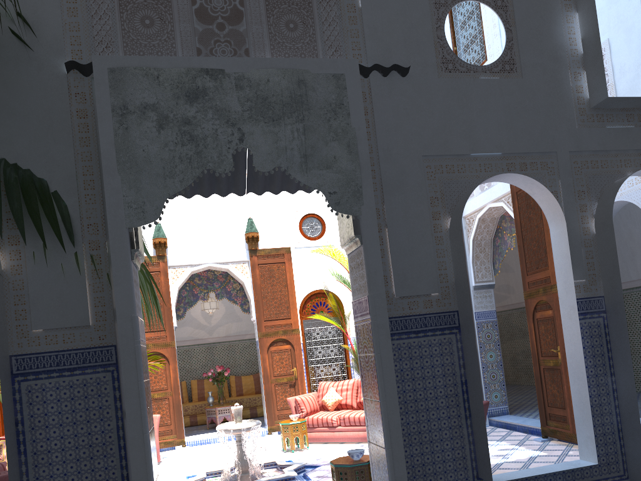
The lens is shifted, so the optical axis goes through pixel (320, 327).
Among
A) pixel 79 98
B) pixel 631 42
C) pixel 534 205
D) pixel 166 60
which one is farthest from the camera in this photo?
pixel 534 205

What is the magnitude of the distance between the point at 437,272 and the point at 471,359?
0.52m

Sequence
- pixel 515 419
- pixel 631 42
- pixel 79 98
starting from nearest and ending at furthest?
1. pixel 79 98
2. pixel 631 42
3. pixel 515 419

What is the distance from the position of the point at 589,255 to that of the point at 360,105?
1662mm

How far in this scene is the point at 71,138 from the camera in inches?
105

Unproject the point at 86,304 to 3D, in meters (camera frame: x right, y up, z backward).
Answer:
(-1.12, 0.11, -2.64)

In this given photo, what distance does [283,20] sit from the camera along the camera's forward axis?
2962 millimetres

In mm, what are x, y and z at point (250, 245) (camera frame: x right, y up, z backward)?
(-954, 1102, -7428)

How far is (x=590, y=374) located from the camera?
323 cm

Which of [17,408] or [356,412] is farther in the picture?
[356,412]

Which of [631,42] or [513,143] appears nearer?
[513,143]

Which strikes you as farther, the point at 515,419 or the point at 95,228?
the point at 515,419

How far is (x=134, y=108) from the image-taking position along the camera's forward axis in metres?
2.46

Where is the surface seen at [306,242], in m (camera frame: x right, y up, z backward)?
(-0.20, 1.18, -7.68)

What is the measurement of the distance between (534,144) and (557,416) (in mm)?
2590

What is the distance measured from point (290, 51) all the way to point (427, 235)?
1.24 m

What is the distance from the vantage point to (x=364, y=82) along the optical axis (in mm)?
3043

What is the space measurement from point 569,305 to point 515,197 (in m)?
2.31

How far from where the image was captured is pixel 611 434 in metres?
3.24

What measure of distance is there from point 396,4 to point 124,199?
1933 mm

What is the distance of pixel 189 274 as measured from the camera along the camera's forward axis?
7.34 metres

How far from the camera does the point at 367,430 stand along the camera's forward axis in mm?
2895

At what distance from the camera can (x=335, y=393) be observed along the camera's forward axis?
6521 millimetres
